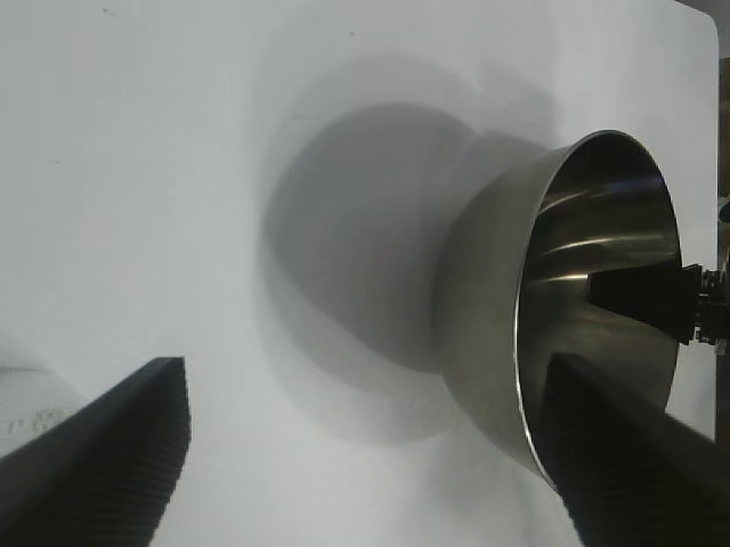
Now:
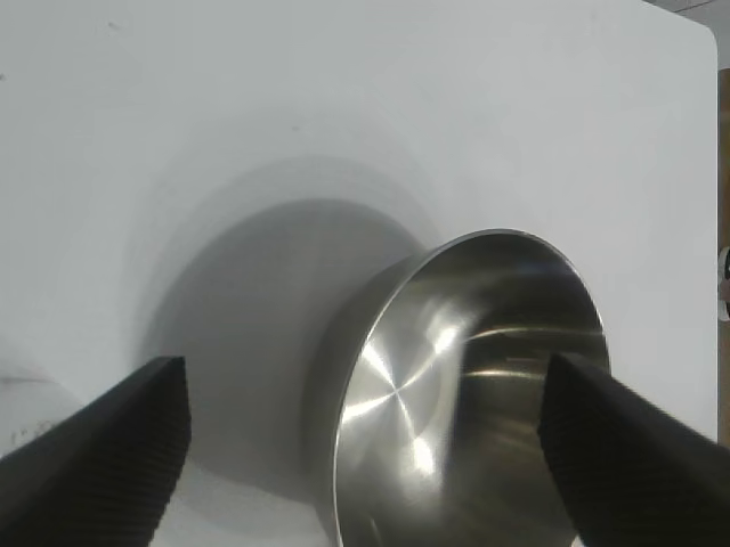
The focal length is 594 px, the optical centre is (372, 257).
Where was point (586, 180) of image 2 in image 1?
hidden
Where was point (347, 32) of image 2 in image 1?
[345, 18]
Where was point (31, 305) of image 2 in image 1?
[26, 294]
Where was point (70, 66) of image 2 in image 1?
[63, 52]
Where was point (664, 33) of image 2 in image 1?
[665, 20]
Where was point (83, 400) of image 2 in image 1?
[80, 389]
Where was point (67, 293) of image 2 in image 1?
[63, 282]
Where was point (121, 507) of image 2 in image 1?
on the gripper
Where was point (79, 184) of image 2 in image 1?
[74, 171]
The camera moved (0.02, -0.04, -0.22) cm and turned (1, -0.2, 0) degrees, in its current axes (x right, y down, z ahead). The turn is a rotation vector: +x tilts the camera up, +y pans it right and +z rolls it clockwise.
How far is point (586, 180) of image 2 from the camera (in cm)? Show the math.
In image 1: hidden, so can't triangulate
Depth by eye ≈ 49.7 cm
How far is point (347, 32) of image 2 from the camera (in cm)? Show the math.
In image 1: (345, 18)
Lens distortion: small
With the camera's turn undone = (345, 18) rotated by (-1, 0.2, 0) degrees = (347, 30)
Shift in y = 30 - 32 = -2 px, too small to triangulate
Depth by eye ≈ 36.5 cm
